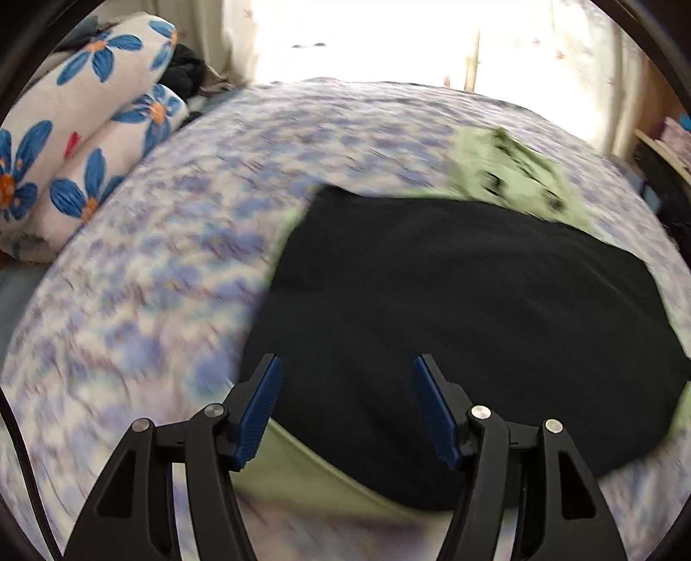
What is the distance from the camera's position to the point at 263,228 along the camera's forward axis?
0.275 meters

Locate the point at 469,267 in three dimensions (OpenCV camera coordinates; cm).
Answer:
(10.4, -2.1, 20.3)

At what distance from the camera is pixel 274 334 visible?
0.174 m

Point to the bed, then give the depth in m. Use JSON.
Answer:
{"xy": [172, 242], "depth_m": 0.264}

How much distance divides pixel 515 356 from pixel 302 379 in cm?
14.9

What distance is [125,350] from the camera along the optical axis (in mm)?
174

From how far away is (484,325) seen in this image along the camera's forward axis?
17.3cm

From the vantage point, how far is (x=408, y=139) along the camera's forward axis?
402mm

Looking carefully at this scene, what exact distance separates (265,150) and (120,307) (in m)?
0.330

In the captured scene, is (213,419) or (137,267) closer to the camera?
(213,419)

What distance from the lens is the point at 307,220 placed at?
0.250 m

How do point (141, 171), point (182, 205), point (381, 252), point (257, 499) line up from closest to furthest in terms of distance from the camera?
point (257, 499) < point (381, 252) < point (182, 205) < point (141, 171)

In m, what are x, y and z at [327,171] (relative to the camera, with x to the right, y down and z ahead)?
(-0.023, -0.169, 0.342)

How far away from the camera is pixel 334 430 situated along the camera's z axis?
135 mm

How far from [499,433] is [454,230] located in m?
0.207

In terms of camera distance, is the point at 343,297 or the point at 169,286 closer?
the point at 343,297

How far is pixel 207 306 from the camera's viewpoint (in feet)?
0.693

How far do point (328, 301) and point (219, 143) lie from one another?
17.69 inches
